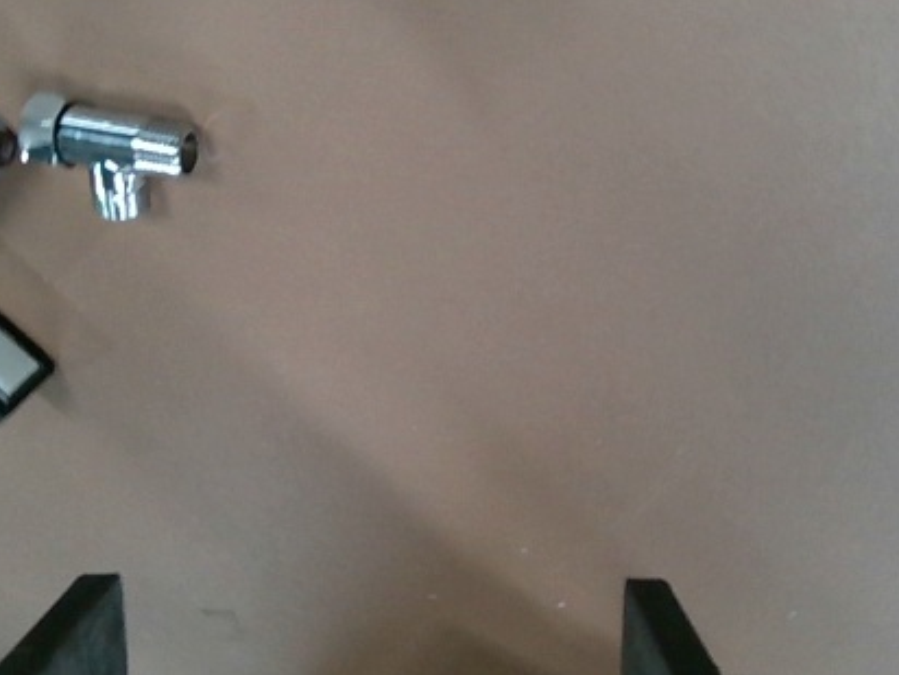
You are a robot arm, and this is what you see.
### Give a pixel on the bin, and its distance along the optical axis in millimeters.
Not found.

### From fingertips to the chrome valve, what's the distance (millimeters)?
193 millimeters.

